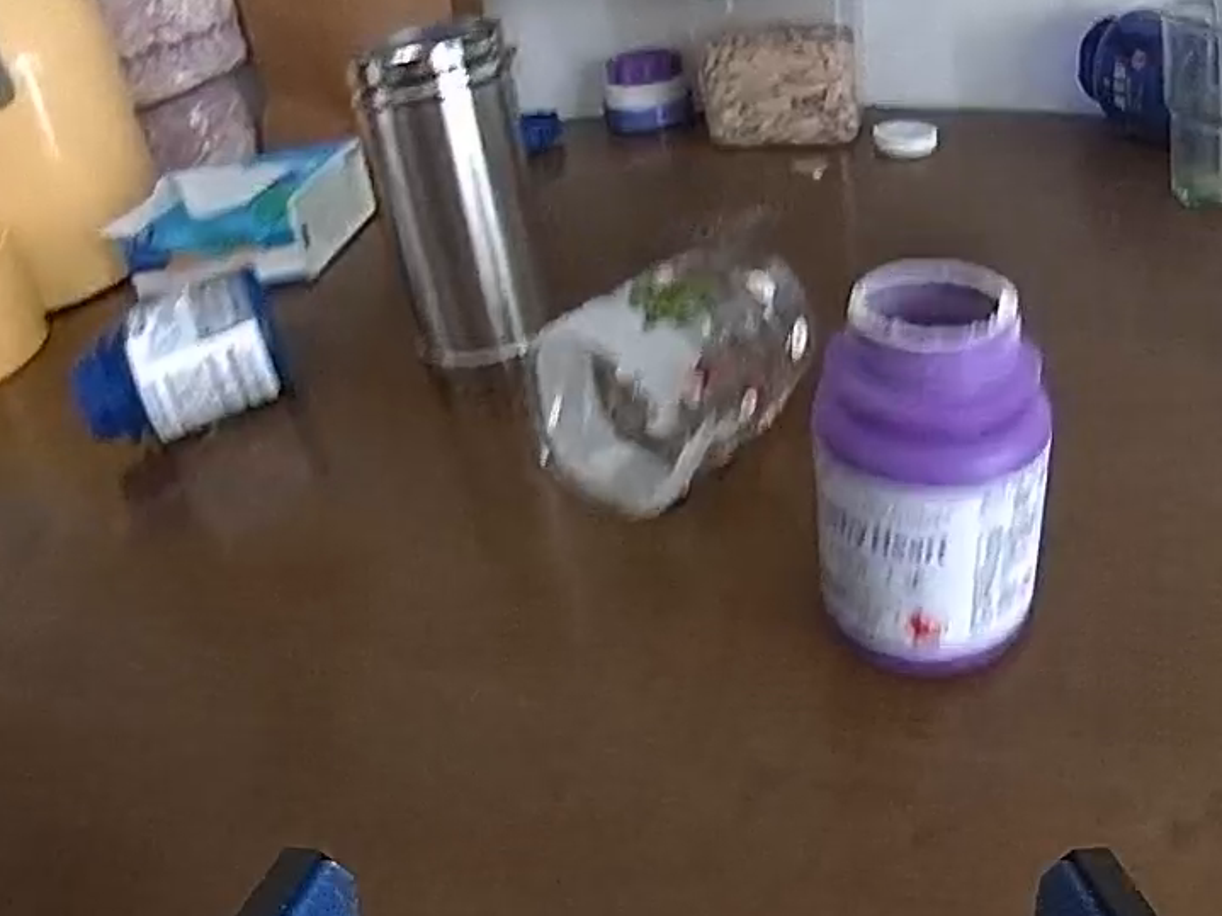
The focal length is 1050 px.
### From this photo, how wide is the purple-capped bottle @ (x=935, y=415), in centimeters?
5.8 centimeters or so.

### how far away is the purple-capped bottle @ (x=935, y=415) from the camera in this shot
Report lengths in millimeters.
I'd estimate 237 millimeters.

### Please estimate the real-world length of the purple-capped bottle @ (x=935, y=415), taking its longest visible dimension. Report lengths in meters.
0.109 meters or so.

